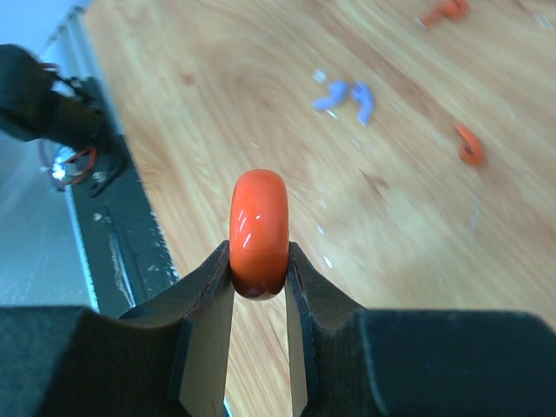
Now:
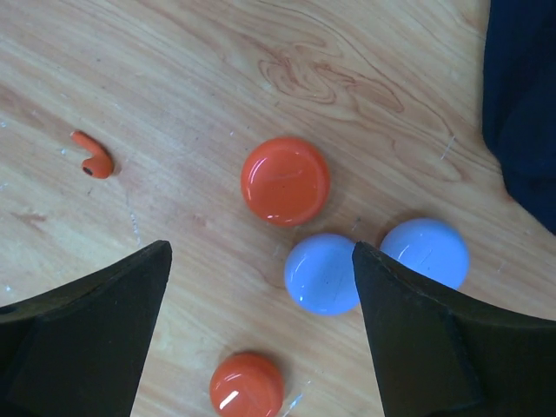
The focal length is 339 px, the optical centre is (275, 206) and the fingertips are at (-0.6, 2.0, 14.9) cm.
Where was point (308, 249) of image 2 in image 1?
out of view
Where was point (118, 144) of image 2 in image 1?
[496, 145]
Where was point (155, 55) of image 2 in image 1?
out of view
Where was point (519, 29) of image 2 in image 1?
out of view
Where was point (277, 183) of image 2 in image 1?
out of view
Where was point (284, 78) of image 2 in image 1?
out of view
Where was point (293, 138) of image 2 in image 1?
out of view
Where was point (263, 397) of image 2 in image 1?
out of view
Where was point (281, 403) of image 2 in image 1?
out of view
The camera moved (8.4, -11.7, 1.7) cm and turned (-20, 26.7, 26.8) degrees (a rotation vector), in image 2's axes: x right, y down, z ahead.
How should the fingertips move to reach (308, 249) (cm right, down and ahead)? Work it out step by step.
In image 1: out of view, so can't triangulate
Estimated depth ≈ 19.1 cm
Right of the camera = (x − centre x) × depth / focal length = (308 − 275) × 19.1 / 339 = 1.9 cm
Down from the camera = (y − centre y) × depth / focal length = (249 − 206) × 19.1 / 339 = 2.4 cm
From the fingertips = (right, down, depth) − fingertips = (1.9, 2.4, 19.1) − (-0.6, 2.0, 14.9) = (2.5, 0.4, 4.2) cm
Between the fingers? no
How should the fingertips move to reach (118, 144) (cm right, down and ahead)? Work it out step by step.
In image 1: (496, 145)
Lens distortion: small
With the camera's turn undone = (496, 145) rotated by (20, -26.7, -26.8) degrees = (259, -32)
Parallax in y = -32 − 144 = -176 px
Pixels from centre = -32 − 206 = -238 px
Depth = (focal length × move down − pixels from centre × move ahead) / parallax = (339 × (-11.7) − (-238) × 1.7) / (-176) = (-3966.3 − (-404.6)) / (-176) = -3561.7 / (-176) = 20.2 cm
Right of the camera = (x − centre x) × depth / focal length = (118 − 275) × 20.2 / 339 = -9.4 cm
Down from the camera = (y − centre y) × depth / focal length = (144 − 206) × 20.2 / 339 = -3.7 cm
From the fingertips = (right, down, depth) − fingertips = (-9.4, -3.7, 20.2) − (-0.6, 2.0, 14.9) = (-8.8, -5.7, 5.3) cm
Between the fingers? no
